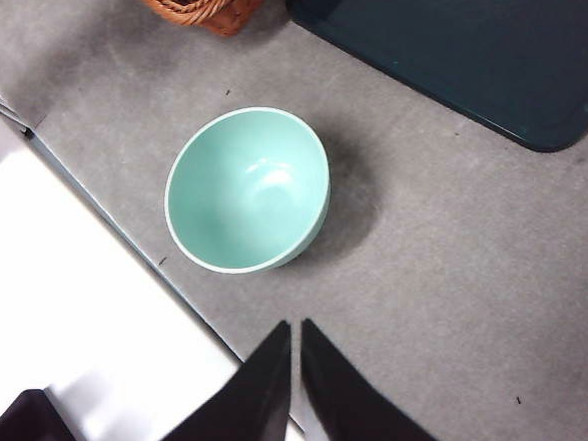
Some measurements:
<question>Please tell me the depth of the teal bowl at x=247, y=190 as seen from the camera.</question>
<answer>Approx. 36.1 cm.</answer>
<question>Please report the distance between the lens and the surface at x=308, y=295.</question>
<answer>Approx. 32.7 cm.</answer>
<question>How far does the surface at x=212, y=250 lie from the point of view of this shot?</question>
<answer>Approx. 31.9 cm.</answer>
<question>Which is nearer to the camera, would you say: the surface at x=254, y=224 or the surface at x=4, y=278?</question>
<answer>The surface at x=254, y=224.</answer>
<question>61 cm — is the surface at x=587, y=62 closer than that to the camera?</question>
<answer>Yes.</answer>
<question>Find the distance between the surface at x=377, y=361 and the camera.</question>
<answer>Approx. 29.9 cm.</answer>
<question>Estimate the distance from the camera to the surface at x=168, y=303.</question>
<answer>Approx. 35.9 cm.</answer>
<question>Taking depth into account, what's the distance between the surface at x=308, y=295 and the surface at x=168, y=303?</question>
<answer>Approx. 11.5 cm.</answer>
